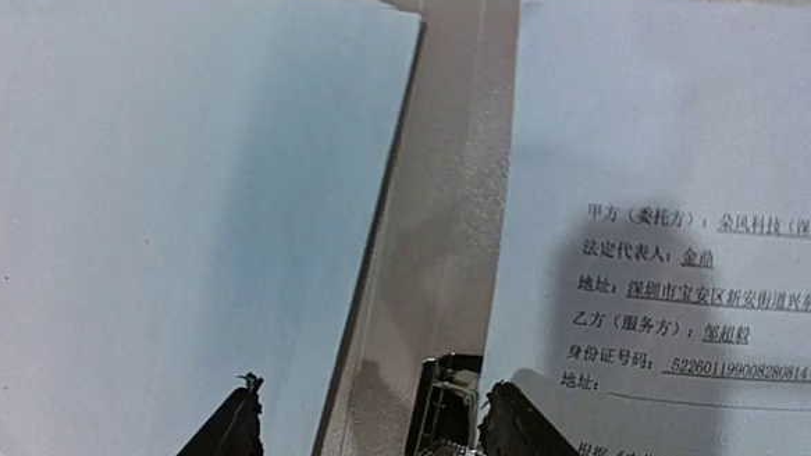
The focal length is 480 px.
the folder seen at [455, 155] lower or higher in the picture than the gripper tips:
higher
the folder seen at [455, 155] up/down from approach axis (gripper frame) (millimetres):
34 up
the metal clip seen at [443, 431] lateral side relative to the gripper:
right
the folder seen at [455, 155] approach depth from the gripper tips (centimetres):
6
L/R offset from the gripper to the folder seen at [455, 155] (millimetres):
24 to the right
